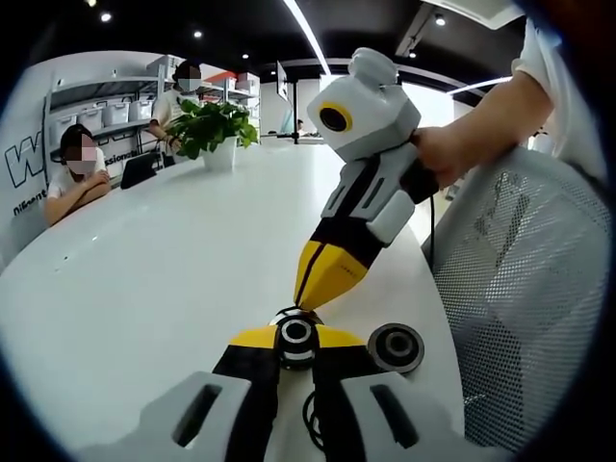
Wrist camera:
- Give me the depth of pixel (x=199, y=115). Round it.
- 24 in.
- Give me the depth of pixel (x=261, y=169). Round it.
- 27 in.
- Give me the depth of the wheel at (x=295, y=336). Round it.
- 5 in.
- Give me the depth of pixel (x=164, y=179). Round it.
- 27 in.
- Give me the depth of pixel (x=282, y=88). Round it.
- 65 in.
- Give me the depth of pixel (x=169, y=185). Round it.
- 23 in.
